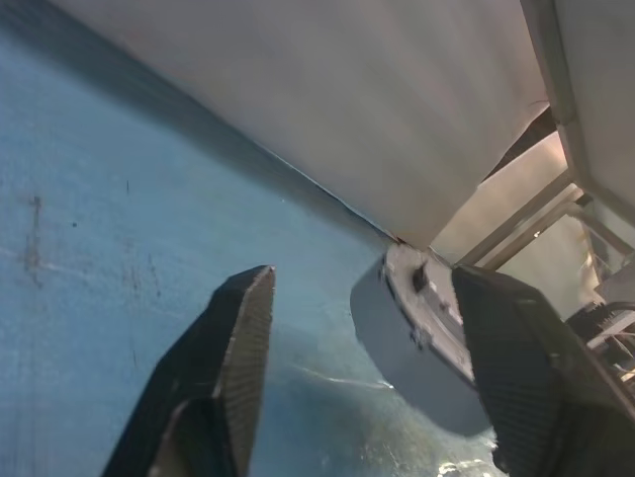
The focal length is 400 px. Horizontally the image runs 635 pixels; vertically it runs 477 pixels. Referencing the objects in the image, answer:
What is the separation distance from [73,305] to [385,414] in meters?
0.222

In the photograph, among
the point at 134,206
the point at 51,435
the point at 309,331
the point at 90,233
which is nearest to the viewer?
the point at 51,435

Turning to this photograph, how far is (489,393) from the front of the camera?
0.084m

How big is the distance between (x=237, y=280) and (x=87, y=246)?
5.93 inches

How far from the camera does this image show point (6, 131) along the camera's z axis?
221 mm

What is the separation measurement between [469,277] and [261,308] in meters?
0.052

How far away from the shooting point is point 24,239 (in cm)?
17.9

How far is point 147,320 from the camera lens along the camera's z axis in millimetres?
193

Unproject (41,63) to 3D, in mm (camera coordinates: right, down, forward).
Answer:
(-215, -137, 306)

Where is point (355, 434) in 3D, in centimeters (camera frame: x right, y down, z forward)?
(2.4, 12.3, 24.6)

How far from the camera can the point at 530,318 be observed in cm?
7.3

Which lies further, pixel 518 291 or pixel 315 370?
pixel 315 370

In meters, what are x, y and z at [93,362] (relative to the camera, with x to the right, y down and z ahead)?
(-0.090, 0.050, 0.157)

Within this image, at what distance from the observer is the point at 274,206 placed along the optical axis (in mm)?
458

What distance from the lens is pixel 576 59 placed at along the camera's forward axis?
59.3 cm

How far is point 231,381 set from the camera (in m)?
0.066

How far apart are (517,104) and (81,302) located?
860mm

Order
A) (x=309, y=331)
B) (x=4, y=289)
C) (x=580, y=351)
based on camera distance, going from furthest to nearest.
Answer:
1. (x=309, y=331)
2. (x=4, y=289)
3. (x=580, y=351)

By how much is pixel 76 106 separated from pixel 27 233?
159mm

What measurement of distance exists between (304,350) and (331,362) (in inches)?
1.06

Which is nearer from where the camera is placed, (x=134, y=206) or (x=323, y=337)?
(x=134, y=206)

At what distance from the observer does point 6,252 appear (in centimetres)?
16.8

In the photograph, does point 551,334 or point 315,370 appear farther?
point 315,370
